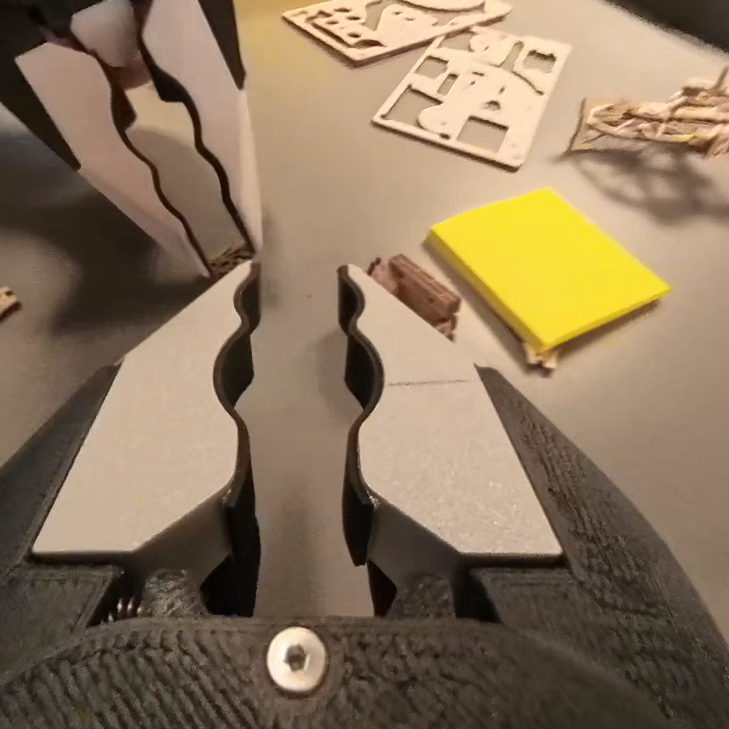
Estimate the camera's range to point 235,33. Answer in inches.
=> Roughly 6.7 in.
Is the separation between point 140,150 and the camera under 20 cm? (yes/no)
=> No.
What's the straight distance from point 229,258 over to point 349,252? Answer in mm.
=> Roughly 56 mm.
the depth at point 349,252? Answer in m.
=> Roughly 0.232 m.
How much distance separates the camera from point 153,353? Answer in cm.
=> Roughly 9.5 cm.
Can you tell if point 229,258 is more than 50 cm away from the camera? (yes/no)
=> No.
